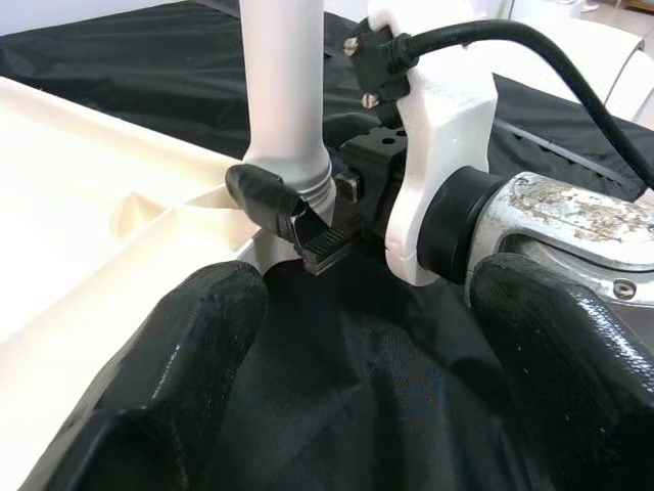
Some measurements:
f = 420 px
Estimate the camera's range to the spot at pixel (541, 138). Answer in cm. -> It's 45.9 cm away.
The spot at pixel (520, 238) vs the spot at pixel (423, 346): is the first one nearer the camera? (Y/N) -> Y
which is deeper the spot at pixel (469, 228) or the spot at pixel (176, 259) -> The spot at pixel (176, 259) lies farther out.
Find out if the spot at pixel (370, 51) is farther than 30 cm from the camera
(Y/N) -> N
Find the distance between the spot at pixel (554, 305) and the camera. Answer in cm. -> That's 6.9 cm.
